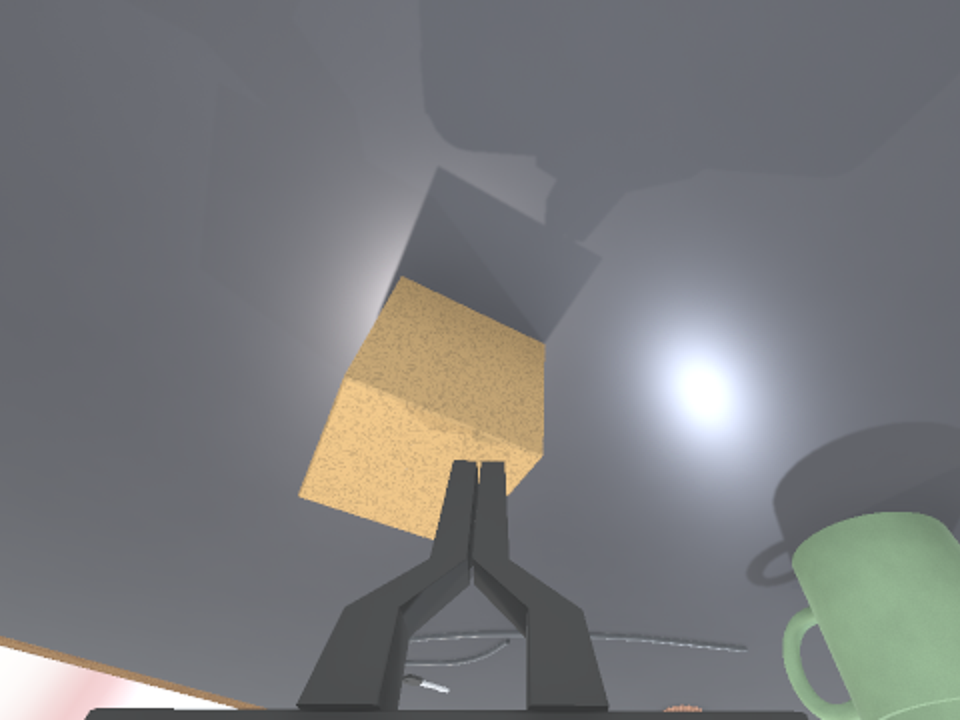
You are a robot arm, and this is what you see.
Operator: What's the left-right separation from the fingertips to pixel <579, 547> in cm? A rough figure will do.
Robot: Right: 5 cm.
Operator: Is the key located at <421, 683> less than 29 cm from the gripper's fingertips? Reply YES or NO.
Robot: NO.
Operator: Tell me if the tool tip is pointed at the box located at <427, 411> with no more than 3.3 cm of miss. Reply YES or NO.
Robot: YES.
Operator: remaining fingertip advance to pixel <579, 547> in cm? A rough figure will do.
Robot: 7 cm.
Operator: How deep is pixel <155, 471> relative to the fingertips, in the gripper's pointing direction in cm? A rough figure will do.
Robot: 8 cm.
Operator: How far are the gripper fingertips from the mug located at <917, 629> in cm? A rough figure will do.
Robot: 24 cm.
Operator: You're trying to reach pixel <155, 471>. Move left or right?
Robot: Left.
